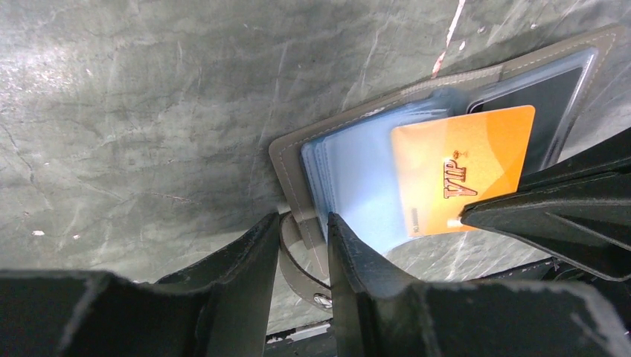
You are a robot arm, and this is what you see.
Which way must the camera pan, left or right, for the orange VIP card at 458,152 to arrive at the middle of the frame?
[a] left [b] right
[b] right

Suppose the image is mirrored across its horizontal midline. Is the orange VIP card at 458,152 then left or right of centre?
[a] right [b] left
[a] right

